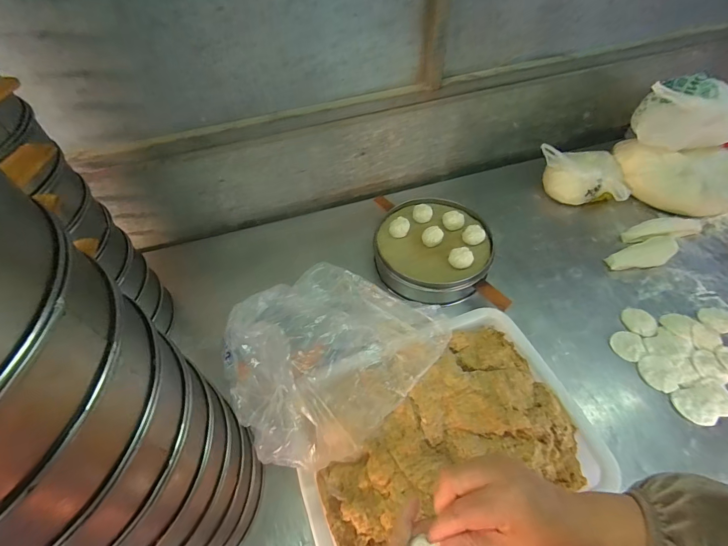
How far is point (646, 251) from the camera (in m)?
0.744
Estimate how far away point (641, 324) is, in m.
0.680
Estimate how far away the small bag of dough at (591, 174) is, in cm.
86.6
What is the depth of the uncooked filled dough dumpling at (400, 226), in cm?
75.4
